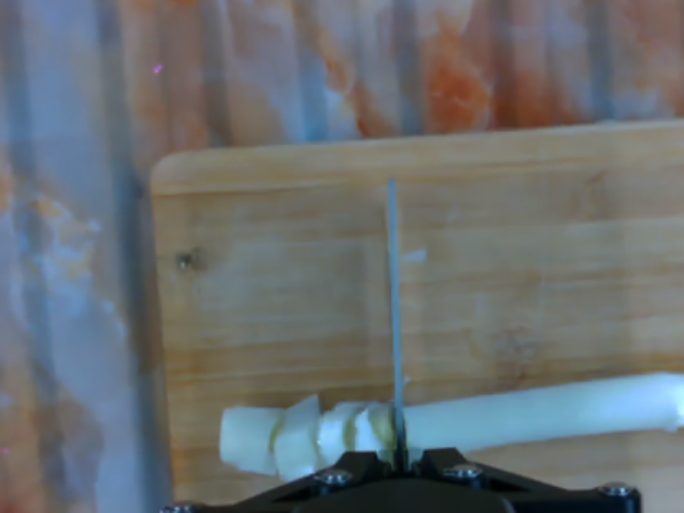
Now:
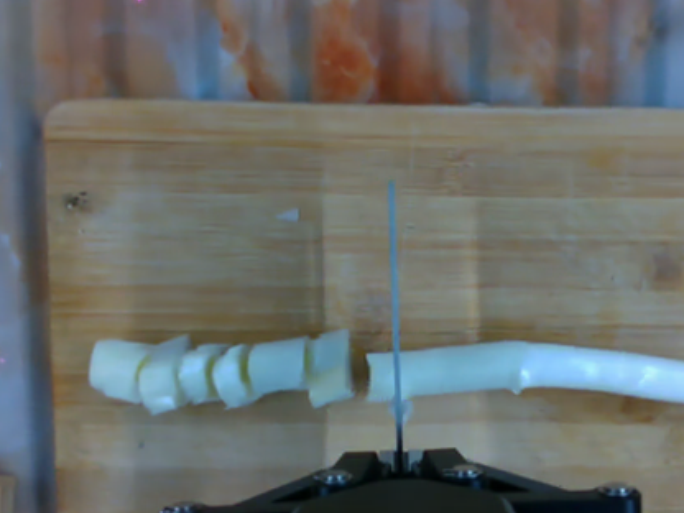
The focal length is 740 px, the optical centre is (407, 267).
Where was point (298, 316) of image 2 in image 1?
[434, 365]
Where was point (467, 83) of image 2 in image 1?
[590, 101]
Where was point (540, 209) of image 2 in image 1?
out of view
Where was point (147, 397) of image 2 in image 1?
[283, 467]
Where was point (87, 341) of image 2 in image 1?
[212, 409]
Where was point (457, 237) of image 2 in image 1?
[601, 265]
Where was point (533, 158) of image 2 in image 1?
[675, 174]
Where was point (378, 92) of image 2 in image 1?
[496, 120]
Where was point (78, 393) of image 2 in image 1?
[199, 468]
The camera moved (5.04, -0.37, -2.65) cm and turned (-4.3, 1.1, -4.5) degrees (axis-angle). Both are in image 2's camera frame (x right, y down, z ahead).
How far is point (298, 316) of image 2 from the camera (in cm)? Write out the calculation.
In image 1: (434, 365)
Lens distortion: small
Without the rotation = (434, 365) rotated by (4.3, -1.1, 4.5) degrees = (414, 310)
Disparity in x = 414 - 298 = 116 px
Pixels from centre = 414 - 407 = 7 px
Depth = (focal length * move right - pixels from centre * move ahead) / disparity = (740 * 5.04 - 7 * (-2.65)) / 116 = (3729.6 - (-18.55)) / 116 = 3748.15 / 116 = 32.3 cm
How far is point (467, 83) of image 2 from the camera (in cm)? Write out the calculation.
In image 1: (590, 101)
Lens distortion: small
Without the rotation = (590, 101) rotated by (4.3, -1.1, 4.5) degrees = (593, 57)
Disparity in x = 593 - 467 = 126 px
Pixels from centre = 593 - 407 = 186 px
Depth = (focal length * move right - pixels from centre * move ahead) / disparity = (740 * 5.04 - 186 * (-2.65)) / 126 = (3729.6 - (-492.9)) / 126 = 4222.5 / 126 = 33.5 cm
